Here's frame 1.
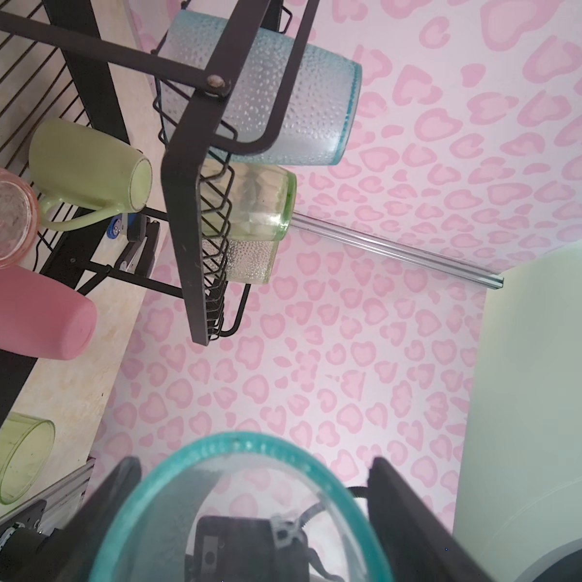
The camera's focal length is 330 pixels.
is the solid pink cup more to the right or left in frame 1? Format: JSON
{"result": "left"}
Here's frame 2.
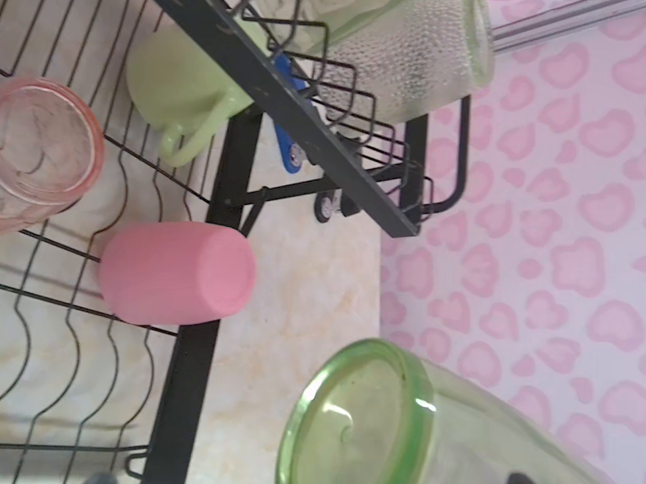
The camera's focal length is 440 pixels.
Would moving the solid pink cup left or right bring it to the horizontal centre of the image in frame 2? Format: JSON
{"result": "right"}
